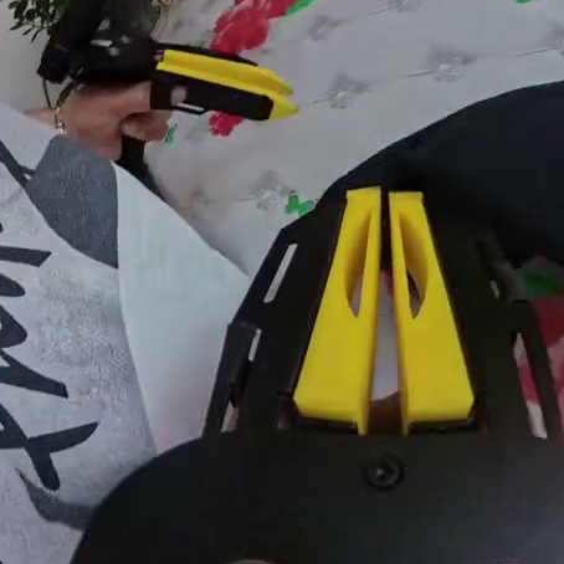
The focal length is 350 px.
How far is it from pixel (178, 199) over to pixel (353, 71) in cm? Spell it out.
Twenty-eight centimetres

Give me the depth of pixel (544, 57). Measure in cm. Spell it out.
Nineteen centimetres

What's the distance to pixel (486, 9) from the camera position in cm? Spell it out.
Twenty-two centimetres

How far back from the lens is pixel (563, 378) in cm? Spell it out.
Eighteen centimetres

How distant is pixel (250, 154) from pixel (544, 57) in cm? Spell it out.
Thirty-two centimetres

